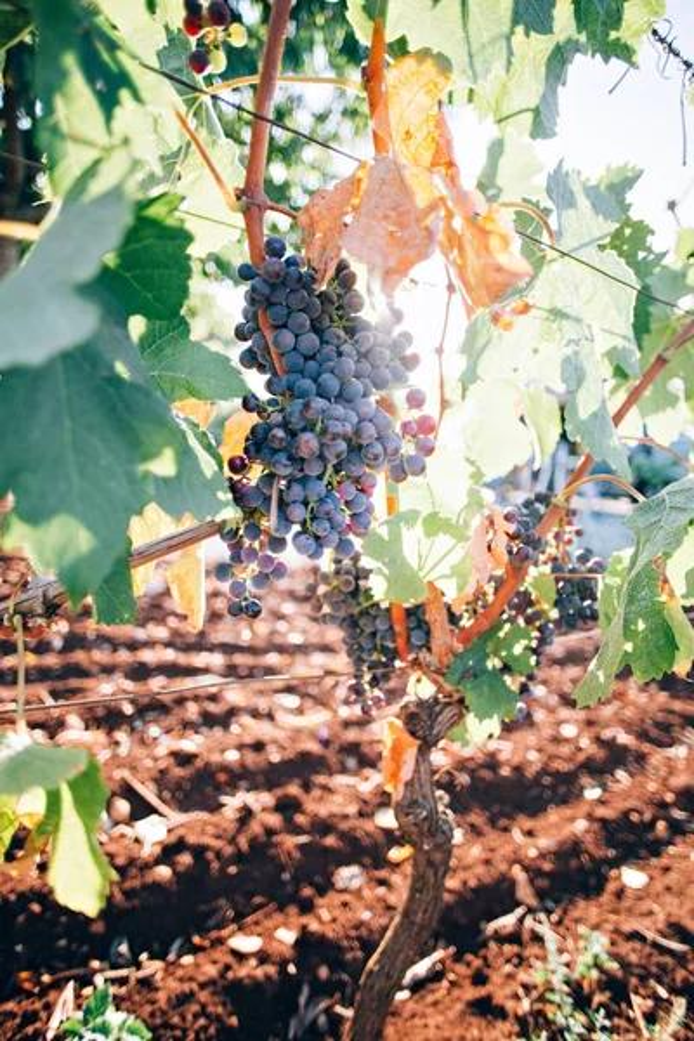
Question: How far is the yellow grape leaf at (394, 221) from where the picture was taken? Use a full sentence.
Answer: The z-distance from the camera to the yellow grape leaf at (394, 221) is 0.399 m.

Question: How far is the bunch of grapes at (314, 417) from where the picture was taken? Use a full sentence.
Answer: The z-distance from the camera to the bunch of grapes at (314, 417) is 0.448 m.

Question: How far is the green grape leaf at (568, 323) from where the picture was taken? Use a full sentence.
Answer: The z-distance from the camera to the green grape leaf at (568, 323) is 0.513 m.

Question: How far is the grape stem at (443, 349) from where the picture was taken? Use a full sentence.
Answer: The z-distance from the camera to the grape stem at (443, 349) is 0.549 m.

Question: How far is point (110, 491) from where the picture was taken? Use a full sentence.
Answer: The z-distance from the camera to point (110, 491) is 0.317 m.

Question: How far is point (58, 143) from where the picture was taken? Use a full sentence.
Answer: The z-distance from the camera to point (58, 143) is 0.315 m.

